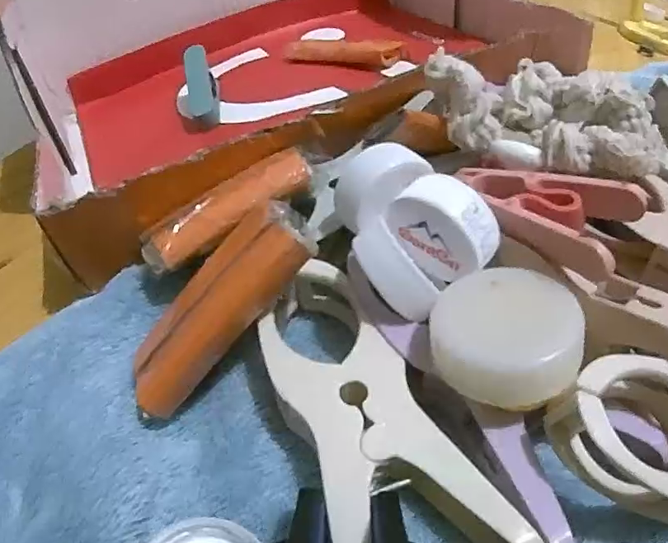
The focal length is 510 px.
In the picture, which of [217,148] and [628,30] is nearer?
[217,148]

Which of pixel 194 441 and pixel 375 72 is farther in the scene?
pixel 375 72

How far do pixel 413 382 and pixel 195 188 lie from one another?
10.3 cm

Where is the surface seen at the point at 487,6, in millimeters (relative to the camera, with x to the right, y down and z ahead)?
(97, -181, 293)

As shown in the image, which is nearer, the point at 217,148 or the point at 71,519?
the point at 71,519

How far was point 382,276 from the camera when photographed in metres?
0.133

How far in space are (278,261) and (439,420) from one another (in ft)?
0.205

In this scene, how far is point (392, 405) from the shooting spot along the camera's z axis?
0.406 ft

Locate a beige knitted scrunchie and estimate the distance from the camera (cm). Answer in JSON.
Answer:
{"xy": [562, 117], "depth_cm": 14.9}

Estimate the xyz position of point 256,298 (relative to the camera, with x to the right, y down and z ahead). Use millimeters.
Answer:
(-22, 7, 140)

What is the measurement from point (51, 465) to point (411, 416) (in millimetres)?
119

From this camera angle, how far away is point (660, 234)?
130 mm

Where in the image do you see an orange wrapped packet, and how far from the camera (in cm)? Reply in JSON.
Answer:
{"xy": [346, 52], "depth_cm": 29.1}

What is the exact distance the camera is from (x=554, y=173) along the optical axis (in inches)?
5.81

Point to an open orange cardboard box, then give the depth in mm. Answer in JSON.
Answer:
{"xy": [98, 218], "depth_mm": 169}

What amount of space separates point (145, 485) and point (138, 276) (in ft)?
0.263

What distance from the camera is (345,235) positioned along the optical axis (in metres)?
0.162

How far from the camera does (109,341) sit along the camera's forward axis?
6.65 inches

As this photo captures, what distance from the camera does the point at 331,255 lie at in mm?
163

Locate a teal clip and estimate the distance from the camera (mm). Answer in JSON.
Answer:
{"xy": [199, 82], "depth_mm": 257}

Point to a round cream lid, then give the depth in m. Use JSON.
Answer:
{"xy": [509, 334], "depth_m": 0.112}

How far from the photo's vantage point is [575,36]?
24.1 cm

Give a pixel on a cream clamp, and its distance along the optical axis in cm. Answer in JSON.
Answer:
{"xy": [373, 415], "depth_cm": 12.3}
